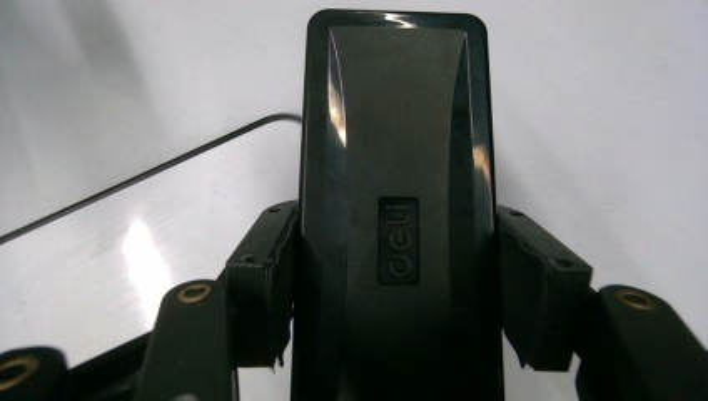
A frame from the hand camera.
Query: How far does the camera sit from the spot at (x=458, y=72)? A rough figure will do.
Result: That's 9 centimeters.
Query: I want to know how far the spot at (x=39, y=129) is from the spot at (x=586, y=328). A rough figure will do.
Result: Roughly 23 centimeters.
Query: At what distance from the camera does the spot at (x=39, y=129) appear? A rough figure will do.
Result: It's about 17 centimeters away.
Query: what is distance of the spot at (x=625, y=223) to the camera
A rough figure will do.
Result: Depth: 17 centimeters.
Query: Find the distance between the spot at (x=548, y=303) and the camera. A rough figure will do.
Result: The spot at (x=548, y=303) sits about 6 centimeters away.
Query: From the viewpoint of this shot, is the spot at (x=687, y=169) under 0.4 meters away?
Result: yes
